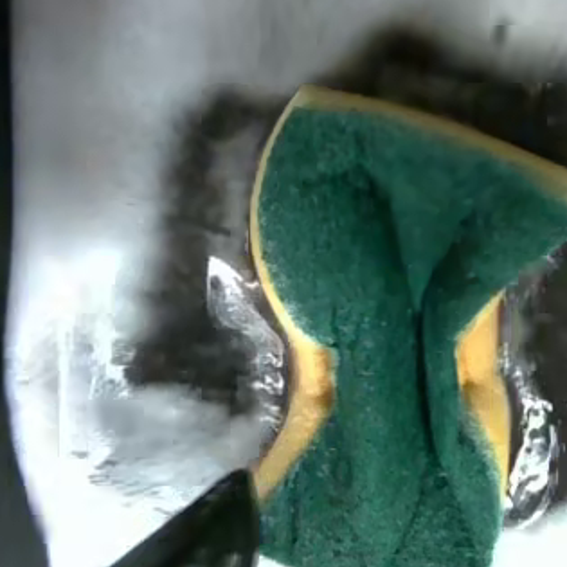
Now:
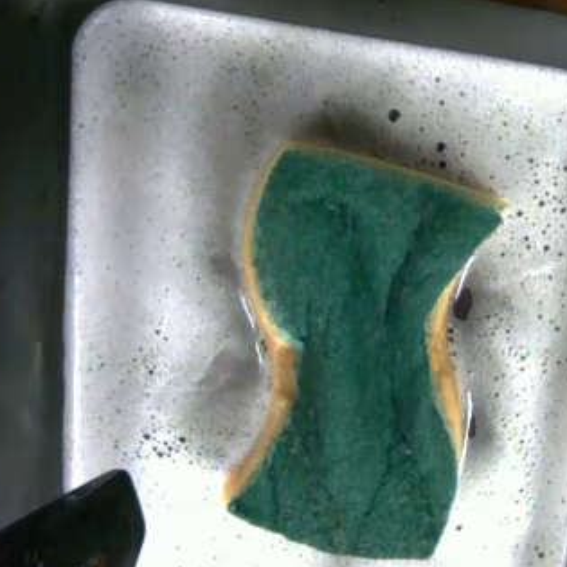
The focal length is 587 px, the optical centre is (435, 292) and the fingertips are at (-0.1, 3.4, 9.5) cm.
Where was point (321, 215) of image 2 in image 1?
[344, 195]
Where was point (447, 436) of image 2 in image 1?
[484, 465]
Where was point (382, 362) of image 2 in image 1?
[415, 373]
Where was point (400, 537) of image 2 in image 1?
out of view
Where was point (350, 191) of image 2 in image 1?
[382, 164]
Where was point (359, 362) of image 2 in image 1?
[393, 377]
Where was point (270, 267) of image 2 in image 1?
[283, 264]
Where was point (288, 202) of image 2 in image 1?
[300, 180]
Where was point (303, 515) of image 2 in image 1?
[322, 552]
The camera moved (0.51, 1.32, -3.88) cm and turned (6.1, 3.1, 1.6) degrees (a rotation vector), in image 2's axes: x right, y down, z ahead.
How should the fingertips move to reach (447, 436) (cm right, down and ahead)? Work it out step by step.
In image 1: (484, 465)
Lens distortion: small
Without the rotation = (484, 465) rotated by (-6.1, -3.1, -1.6) degrees = (459, 534)
Disparity in y = 534 - 436 = 98 px
Pixels from centre = 534 - 292 = 242 px
Depth = (focal length * move down - pixels from centre * move ahead) / disparity = (587 * 1.32 - 242 * (-3.88)) / 98 = (774.84 - (-938.96)) / 98 = 1713.8 / 98 = 17.5 cm
Right of the camera = (x - centre x) * depth / focal length = (447 - 435) * 17.5 / 587 = 0.4 cm
Down from the camera = (y - centre y) * depth / focal length = (436 - 292) * 17.5 / 587 = 4.3 cm
Offset = (right, down, depth) - fingertips = (0.4, 4.3, 17.5) - (-0.1, 3.4, 9.5) = (0.5, 0.9, 8.0) cm
If I closed now, would that point be between the fingertips? no
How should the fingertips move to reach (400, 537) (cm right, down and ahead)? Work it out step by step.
In image 1: out of view, so can't triangulate
Depth: about 17.1 cm
Right of the camera = (x - centre x) * depth / focal length = (400 - 435) * 17.1 / 587 = -1.0 cm
Down from the camera = (y - centre y) * depth / focal length = (537 - 292) * 17.1 / 587 = 7.1 cm
Offset = (right, down, depth) - fingertips = (-1.0, 7.1, 17.1) - (-0.1, 3.4, 9.5) = (-0.9, 3.7, 7.6) cm
If I closed now, would that point be between the fingertips? no
